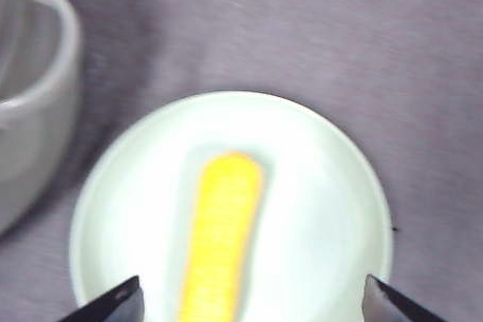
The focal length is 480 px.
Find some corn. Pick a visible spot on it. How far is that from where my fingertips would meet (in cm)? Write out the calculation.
Where the fingertips would meet: pixel (254, 287), depth ≈ 13.4 cm
Corn: pixel (214, 257), depth ≈ 28.4 cm
Ahead = object depth − fingertip depth = 28.4 − 13.4 = 15.0 cm
Right of the fingertips ≈ -2.4 cm
Down from the fingertips ≈ 1.1 cm
Total distance = √(ahead² + right² + down²) = √(15.0² + (-2.4)² + 1.1²) = 15.2 cm
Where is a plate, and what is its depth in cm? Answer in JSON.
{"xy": [331, 208], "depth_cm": 32.6}
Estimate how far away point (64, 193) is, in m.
0.332
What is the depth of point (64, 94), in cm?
27.7
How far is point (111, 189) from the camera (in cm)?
31.6
